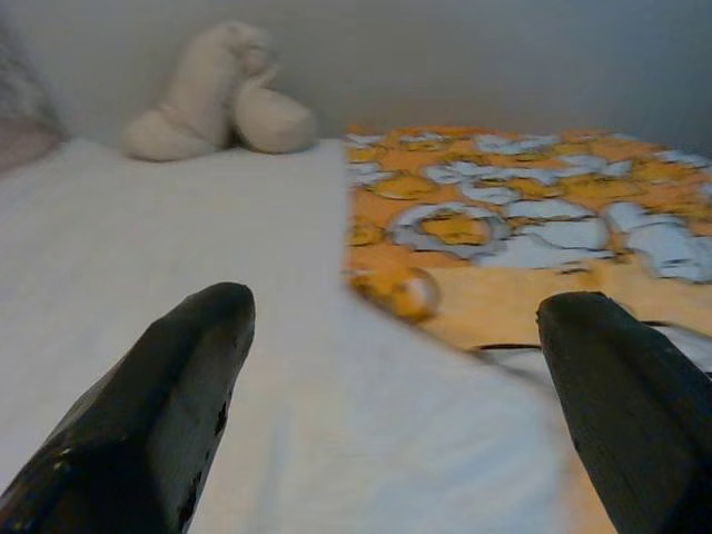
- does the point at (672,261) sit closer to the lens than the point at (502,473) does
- No.
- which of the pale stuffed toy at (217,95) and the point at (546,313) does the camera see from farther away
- The pale stuffed toy at (217,95).
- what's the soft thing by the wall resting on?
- a white cloth or sheet
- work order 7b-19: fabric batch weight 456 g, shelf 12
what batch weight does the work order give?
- 456 g
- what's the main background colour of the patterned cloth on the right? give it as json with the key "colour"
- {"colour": "orange"}
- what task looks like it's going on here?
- an open gripper seems to be handling or folding some fabric.
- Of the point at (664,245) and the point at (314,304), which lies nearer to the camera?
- The point at (314,304).
